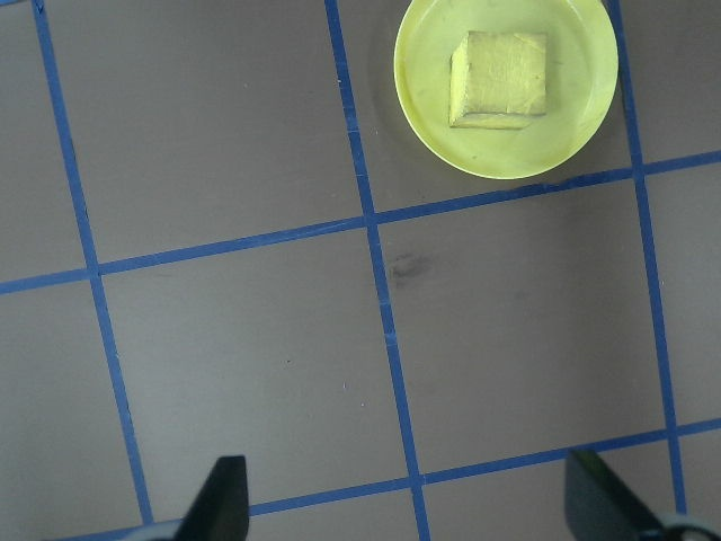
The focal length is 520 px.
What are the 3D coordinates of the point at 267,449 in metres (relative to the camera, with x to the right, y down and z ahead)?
(-0.088, 0.162, 0.470)

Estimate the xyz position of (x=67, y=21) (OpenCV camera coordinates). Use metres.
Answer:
(-0.250, -0.208, 0.435)

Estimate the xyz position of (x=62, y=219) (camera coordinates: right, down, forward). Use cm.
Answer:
(-26.1, -4.4, 44.9)

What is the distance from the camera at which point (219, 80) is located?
0.442 m

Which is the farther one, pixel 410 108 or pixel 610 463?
pixel 610 463

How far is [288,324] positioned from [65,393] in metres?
0.208

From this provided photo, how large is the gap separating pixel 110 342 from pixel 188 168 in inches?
6.60

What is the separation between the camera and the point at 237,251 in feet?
1.490

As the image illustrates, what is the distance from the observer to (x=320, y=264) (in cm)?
45.7

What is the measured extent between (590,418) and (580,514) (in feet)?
1.243

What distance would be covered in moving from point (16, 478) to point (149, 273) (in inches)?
8.86

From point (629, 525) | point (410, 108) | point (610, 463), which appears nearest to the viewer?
point (629, 525)

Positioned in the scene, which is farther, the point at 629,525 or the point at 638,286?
the point at 638,286

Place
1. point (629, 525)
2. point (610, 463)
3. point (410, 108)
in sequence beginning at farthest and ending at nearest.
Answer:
point (610, 463) > point (410, 108) > point (629, 525)

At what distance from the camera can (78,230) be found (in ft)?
1.476

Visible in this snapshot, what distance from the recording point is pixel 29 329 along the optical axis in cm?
45.6

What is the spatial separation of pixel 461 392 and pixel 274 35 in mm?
351

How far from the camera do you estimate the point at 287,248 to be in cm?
45.5

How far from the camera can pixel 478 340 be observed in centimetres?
46.6

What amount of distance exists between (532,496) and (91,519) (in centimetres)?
40.3

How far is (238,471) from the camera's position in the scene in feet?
0.443

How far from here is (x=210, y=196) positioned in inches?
17.72
